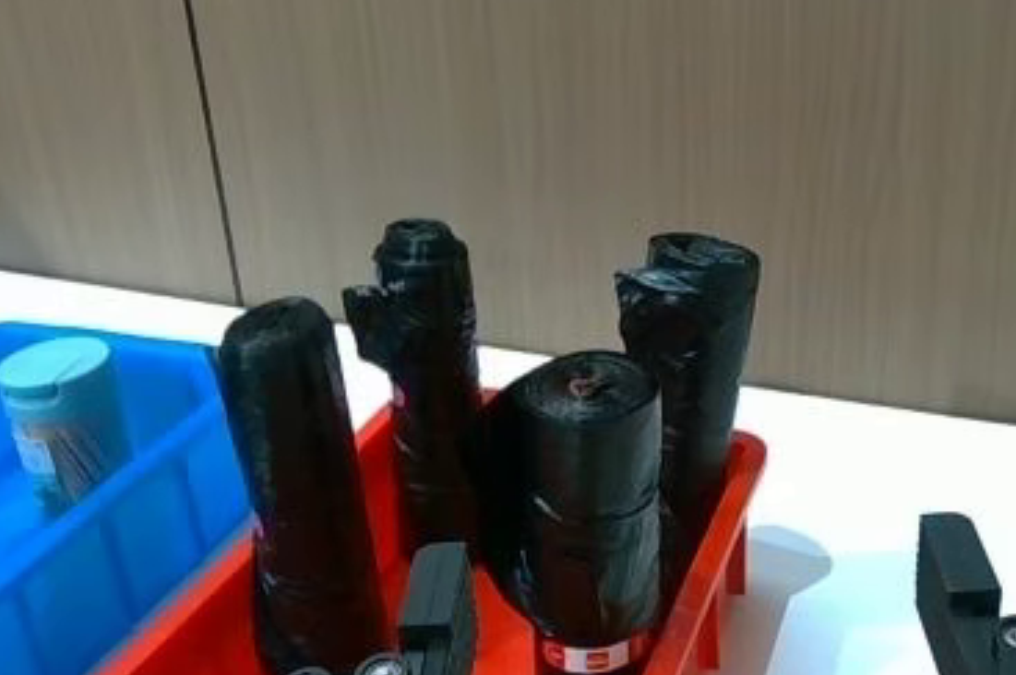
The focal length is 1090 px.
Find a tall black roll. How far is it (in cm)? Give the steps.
Position in the image: (316, 593)
Opposite edges: (252, 498), (359, 483)
Apparent span = sqrt((359 - 252)**2 + (498 - 483)**2) = 108 px
True span ~ 3.6 cm
Depth = focal length * true span / apparent span = 1090 * 3.6 / 108 = 36.3 cm
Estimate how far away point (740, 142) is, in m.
0.613
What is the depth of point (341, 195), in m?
0.710
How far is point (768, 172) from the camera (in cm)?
61.5
